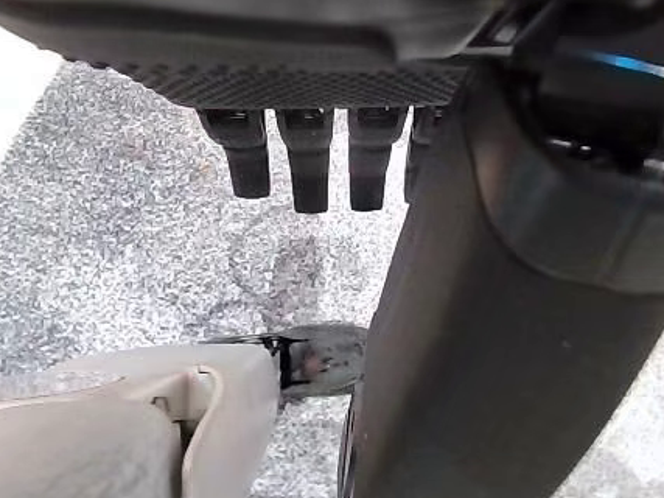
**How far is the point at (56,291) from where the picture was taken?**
47.3 cm

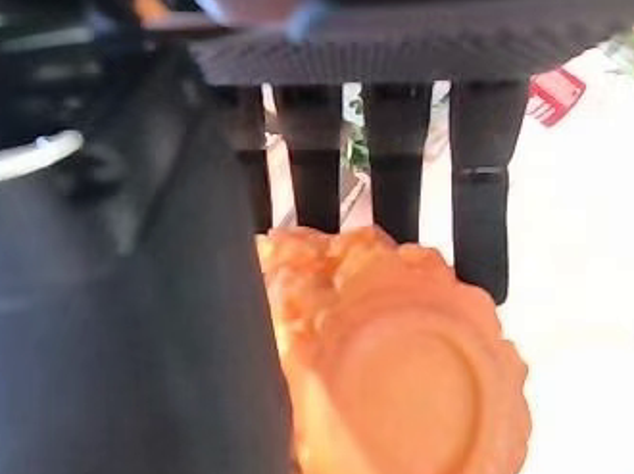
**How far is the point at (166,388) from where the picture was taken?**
6.2 cm

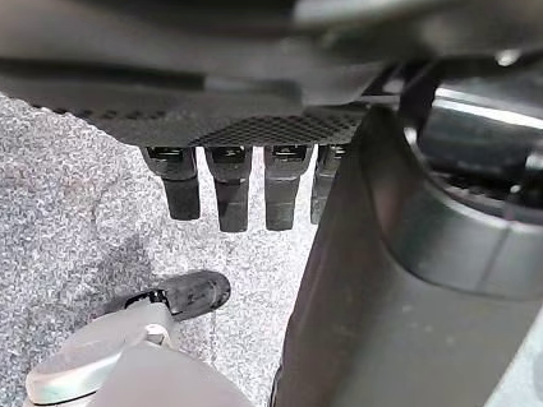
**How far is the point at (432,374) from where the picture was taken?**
5.9 cm

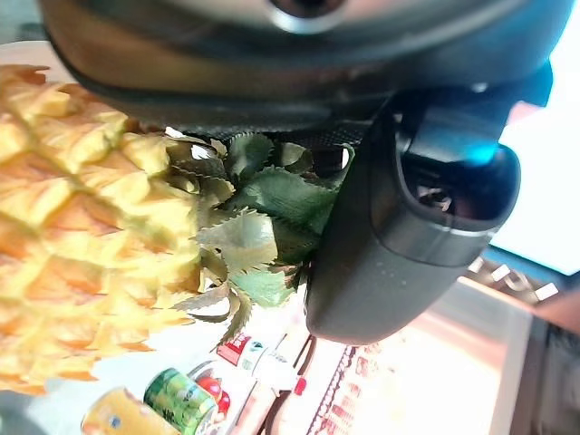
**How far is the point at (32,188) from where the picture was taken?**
7.5 cm

